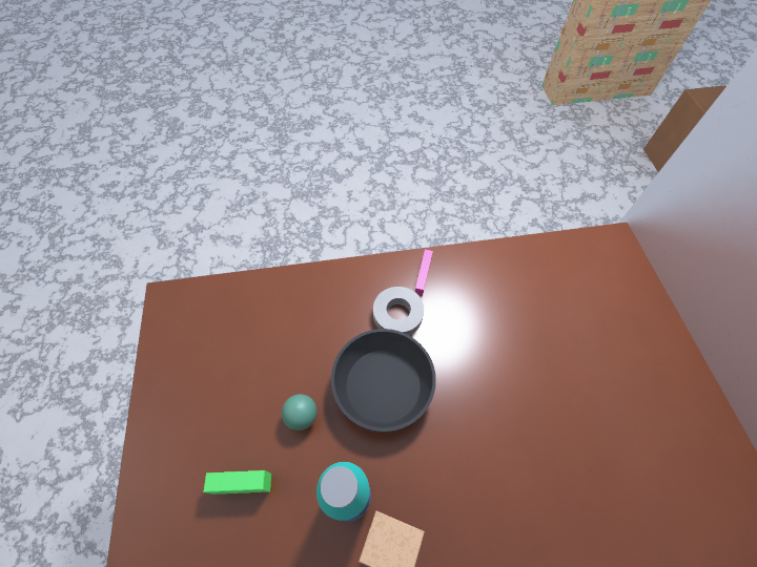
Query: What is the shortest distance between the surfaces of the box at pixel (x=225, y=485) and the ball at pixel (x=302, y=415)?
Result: Approx. 0.05 metres
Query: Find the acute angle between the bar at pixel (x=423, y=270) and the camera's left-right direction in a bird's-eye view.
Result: Approx. 76 deg
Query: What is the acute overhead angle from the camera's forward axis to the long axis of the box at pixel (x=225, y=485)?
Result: Approx. 88 deg
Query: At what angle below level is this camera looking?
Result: Approx. 60 deg
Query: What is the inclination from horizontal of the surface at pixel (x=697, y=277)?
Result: Approx. 90 deg
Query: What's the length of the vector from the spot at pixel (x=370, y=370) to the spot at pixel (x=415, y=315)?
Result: Approx. 0.09 metres
